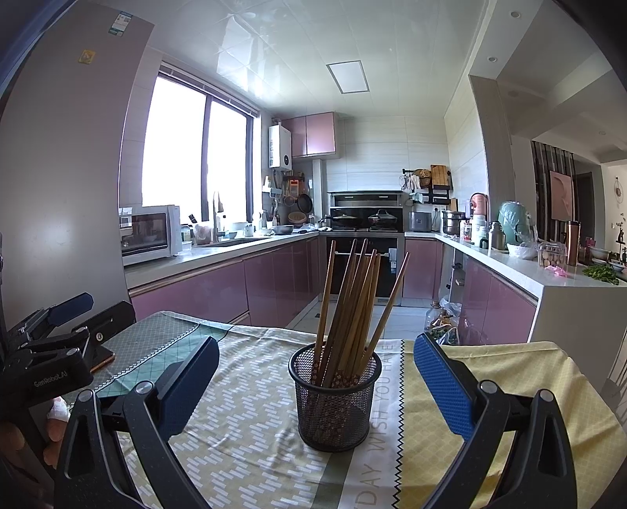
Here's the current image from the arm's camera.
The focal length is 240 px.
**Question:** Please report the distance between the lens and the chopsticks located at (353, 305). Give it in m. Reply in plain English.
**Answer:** I'd estimate 0.25 m.

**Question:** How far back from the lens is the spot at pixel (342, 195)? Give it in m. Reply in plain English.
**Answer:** It's 2.94 m away.

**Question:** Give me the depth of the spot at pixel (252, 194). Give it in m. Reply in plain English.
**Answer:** It's roughly 2.57 m from the lens.

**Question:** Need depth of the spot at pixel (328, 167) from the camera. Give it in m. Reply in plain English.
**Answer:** Approximately 3.00 m.

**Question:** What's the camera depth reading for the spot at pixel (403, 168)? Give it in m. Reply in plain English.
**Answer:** Its depth is about 2.71 m.

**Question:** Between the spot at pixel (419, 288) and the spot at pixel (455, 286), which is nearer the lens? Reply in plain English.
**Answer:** I'd say the spot at pixel (455, 286).

